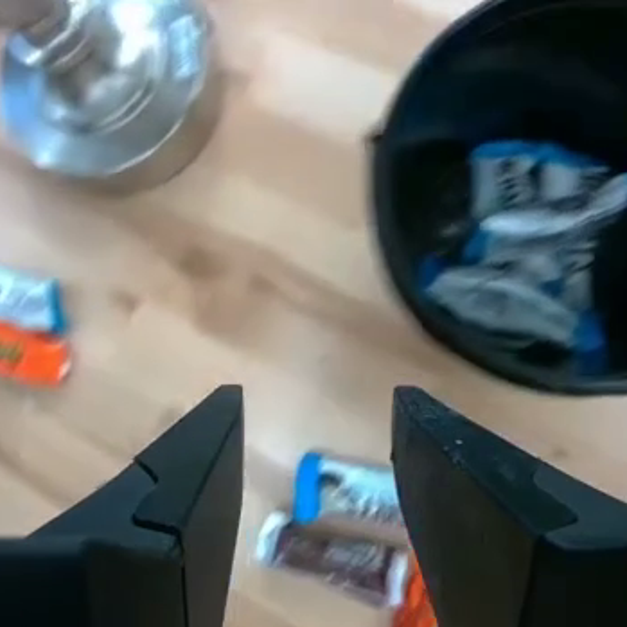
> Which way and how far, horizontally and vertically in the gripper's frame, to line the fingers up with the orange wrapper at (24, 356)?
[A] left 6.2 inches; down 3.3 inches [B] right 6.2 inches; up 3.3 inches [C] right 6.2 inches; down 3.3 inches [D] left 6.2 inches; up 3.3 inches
[A] left 6.2 inches; down 3.3 inches
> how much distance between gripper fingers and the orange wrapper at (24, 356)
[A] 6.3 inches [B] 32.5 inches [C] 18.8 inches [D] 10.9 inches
[D] 10.9 inches
